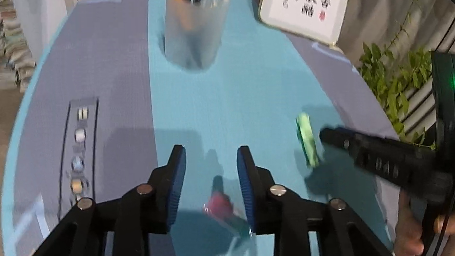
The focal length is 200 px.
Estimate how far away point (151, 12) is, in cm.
33.7
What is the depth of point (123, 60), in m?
0.249
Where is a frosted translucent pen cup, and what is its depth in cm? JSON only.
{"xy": [193, 27], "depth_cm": 20.8}
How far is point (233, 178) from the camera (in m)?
0.179
